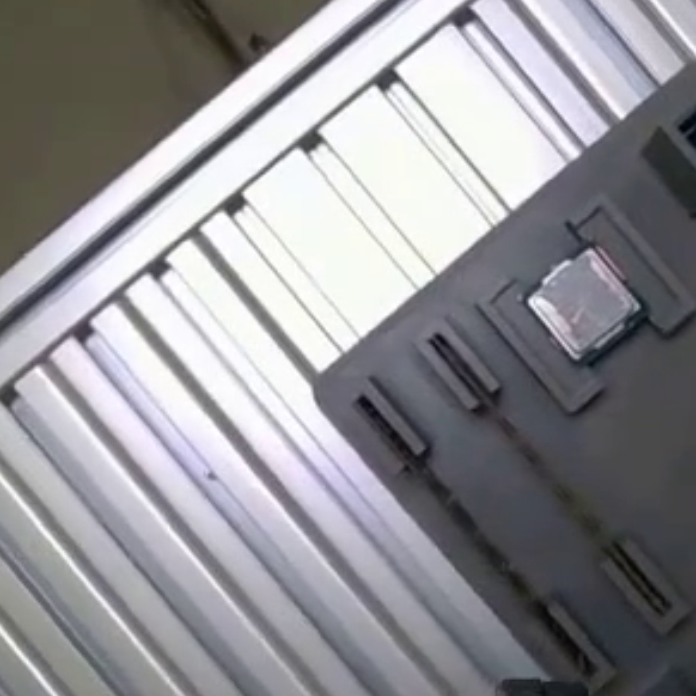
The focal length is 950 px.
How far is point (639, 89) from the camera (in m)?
0.37
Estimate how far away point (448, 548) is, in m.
0.37
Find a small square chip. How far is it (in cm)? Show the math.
Pixel: (582, 302)
Edges: (555, 267), (612, 340)
Span in the image = sqrt((612 - 555)^2 + (340 - 267)^2) = 93 px
Physical span ≈ 3.5 cm
Depth = focal length * physical span / span in the image = 950 * 3.5 / 93 = 35.8 cm
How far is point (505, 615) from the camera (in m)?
0.37
